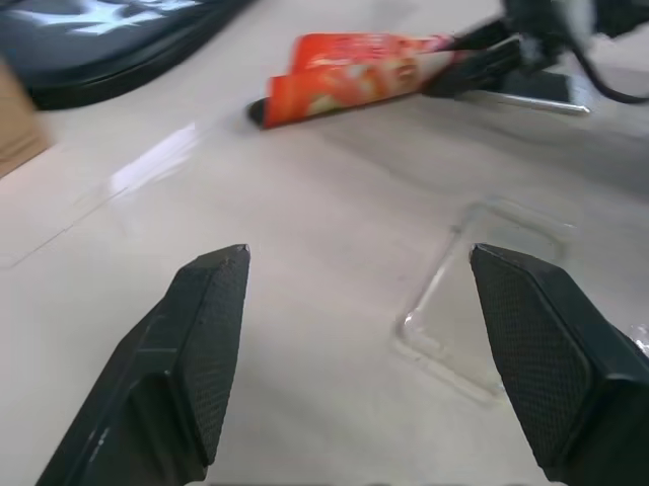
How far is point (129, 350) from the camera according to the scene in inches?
2.46

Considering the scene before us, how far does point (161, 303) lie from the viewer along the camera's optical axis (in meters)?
0.070

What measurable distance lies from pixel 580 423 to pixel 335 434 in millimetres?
123

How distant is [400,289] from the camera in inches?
8.83

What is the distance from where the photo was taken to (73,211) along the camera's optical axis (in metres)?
0.260

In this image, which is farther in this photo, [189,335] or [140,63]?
[140,63]

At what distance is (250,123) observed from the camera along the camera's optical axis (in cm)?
32.1

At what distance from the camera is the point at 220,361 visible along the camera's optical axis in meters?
0.076

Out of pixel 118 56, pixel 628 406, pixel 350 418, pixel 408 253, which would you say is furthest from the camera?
pixel 118 56

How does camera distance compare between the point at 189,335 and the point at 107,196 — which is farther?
the point at 107,196

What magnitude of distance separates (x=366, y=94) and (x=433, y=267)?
0.158m

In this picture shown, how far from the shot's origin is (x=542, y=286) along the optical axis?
0.073m

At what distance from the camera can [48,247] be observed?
23.9cm

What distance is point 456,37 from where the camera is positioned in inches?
12.80

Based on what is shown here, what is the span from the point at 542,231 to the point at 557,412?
0.209m

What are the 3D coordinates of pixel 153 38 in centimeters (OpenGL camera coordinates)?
(-15.5, 18.7, -35.7)

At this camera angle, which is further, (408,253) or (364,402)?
(408,253)

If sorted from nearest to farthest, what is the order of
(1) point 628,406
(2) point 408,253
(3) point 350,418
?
1. (1) point 628,406
2. (3) point 350,418
3. (2) point 408,253

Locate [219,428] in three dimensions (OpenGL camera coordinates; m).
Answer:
(-0.020, -0.035, -0.076)

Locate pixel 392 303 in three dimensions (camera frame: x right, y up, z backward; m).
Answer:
(0.037, -0.032, -0.217)

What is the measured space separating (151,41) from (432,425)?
378 mm

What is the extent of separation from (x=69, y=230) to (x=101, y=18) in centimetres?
27.5
